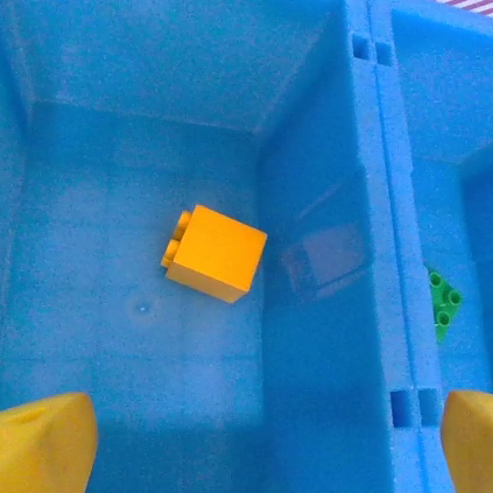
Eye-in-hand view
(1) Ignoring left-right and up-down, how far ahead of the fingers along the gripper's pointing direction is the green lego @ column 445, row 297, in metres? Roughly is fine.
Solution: About 0.16 metres along the axis.
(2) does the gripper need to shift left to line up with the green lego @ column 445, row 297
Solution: No.
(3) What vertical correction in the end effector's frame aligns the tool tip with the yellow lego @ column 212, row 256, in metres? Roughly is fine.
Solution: The gripper should go 0.03 metres down.
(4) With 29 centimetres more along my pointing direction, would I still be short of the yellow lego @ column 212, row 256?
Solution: No.
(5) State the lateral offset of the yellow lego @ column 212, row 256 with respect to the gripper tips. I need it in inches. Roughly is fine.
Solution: Maybe 1 inch to the left.
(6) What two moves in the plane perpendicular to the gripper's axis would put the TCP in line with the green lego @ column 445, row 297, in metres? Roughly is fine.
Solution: Move the gripper 0.11 metres right and 0.07 metres down.
